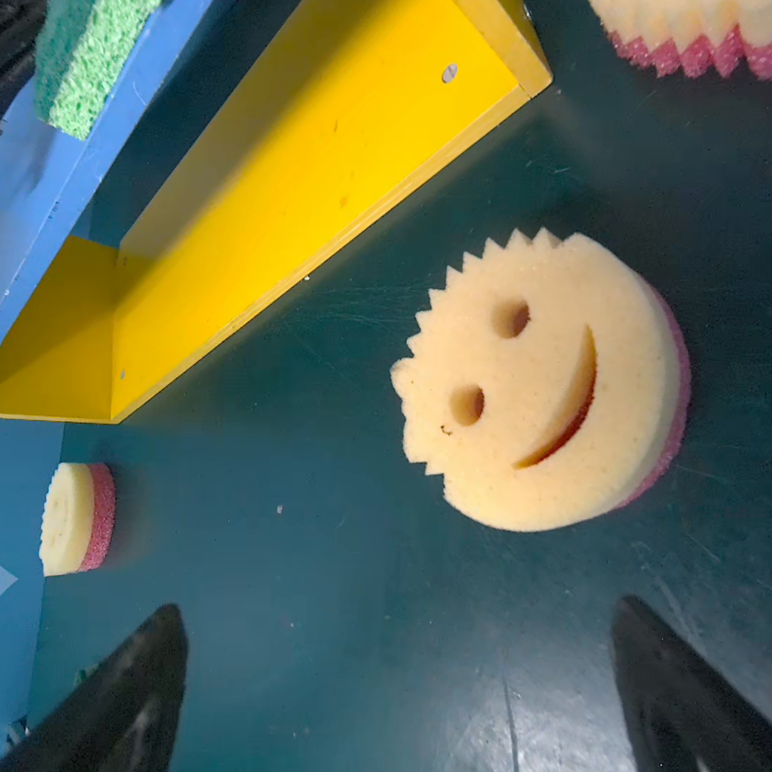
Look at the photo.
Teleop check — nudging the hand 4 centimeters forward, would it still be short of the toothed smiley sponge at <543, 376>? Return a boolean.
True
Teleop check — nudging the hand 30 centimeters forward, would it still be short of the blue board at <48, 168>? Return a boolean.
False
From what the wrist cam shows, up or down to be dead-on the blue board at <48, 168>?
Up.
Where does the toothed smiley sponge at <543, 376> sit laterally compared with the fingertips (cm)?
Right by 5.5 centimeters.
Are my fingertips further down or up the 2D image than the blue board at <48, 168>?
Down.
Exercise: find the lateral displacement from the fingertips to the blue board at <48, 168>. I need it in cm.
Left by 17.8 centimeters.
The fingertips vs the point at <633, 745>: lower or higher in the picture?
Higher.
